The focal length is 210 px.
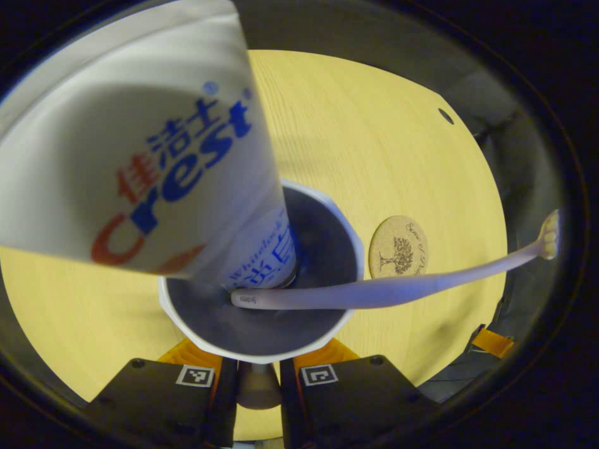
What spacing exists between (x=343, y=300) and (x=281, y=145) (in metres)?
0.201

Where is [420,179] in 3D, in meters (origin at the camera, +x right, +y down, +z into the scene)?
(0.190, -0.075, 0.261)

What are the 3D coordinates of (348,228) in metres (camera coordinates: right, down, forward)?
(0.023, 0.002, 0.091)

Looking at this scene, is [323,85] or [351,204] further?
[323,85]

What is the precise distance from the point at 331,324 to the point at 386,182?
0.220 meters

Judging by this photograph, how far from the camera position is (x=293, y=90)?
24.0 cm

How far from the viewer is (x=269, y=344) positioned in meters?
0.075

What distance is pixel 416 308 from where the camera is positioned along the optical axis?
8.54 inches

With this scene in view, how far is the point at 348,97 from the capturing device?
264 millimetres

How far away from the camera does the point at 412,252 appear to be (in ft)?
0.738

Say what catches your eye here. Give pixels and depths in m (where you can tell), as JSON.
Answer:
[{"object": "round cork coaster", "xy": [398, 246], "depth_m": 0.221}, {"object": "white cup", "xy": [324, 219], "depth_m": 0.097}, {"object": "toothbrush", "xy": [422, 282]}, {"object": "toothpaste tube", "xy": [126, 162]}]

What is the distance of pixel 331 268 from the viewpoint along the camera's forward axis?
0.106m

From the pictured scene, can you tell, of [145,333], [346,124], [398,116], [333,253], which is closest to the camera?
[333,253]

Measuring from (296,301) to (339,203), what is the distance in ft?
0.507

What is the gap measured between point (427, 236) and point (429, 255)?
0.030 m

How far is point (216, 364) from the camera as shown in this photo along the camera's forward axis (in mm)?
63

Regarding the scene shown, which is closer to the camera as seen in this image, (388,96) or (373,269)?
(373,269)

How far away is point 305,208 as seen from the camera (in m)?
0.097
